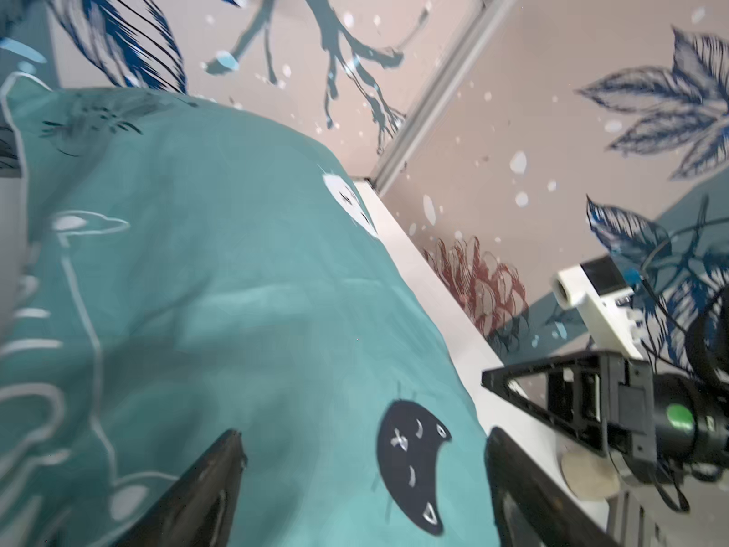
Operator: How far into the scene is the spot at pixel (603, 410), counting from the camera in inches?
Robot: 8.4
Operator: The spot at pixel (502, 245) or the spot at pixel (279, 296), farther from camera?
Robot: spot at pixel (502, 245)
Operator: Estimate the distance from the camera to the spot at pixel (569, 89). Report lengths in inches.
Robot: 19.3
Operator: Calculate the distance from the spot at pixel (643, 180) to the spot at pixel (603, 410). Report lengths in inches.
Robot: 15.9
Operator: please estimate depth for the spot at pixel (378, 337)
Report lengths in inches.
Robot: 9.0
Operator: How far into the scene is the spot at pixel (643, 180), counting from the camera in inches?
Robot: 17.7
Operator: From where this photo was taken, how far away is the spot at pixel (69, 322) in inches?
Robot: 6.1
